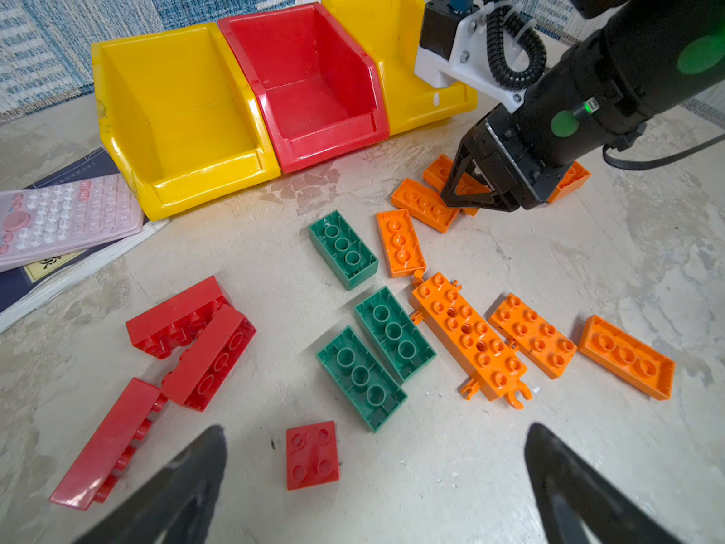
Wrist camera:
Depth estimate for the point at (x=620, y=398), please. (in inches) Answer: Approx. 9.1 in.
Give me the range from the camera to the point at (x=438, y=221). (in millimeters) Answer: Approx. 290 mm.
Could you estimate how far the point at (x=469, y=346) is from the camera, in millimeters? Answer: Approx. 227 mm.
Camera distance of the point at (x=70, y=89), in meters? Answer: Approx. 0.409 m.
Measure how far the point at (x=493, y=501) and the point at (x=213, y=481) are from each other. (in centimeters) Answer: Approx. 19.2 cm.
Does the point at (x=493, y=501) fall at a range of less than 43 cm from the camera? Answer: Yes.
